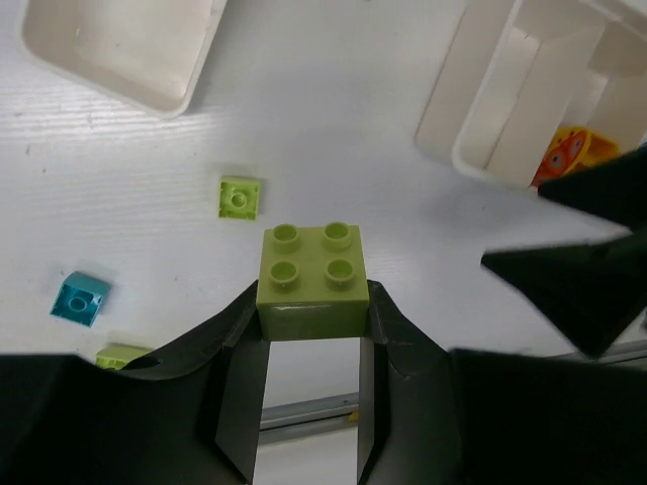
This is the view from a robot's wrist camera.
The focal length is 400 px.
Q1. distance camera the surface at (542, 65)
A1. 33.9 centimeters

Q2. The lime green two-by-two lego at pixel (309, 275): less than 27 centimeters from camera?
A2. Yes

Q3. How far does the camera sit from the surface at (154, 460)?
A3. 6.2 centimeters

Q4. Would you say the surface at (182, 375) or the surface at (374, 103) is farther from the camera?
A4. The surface at (374, 103)

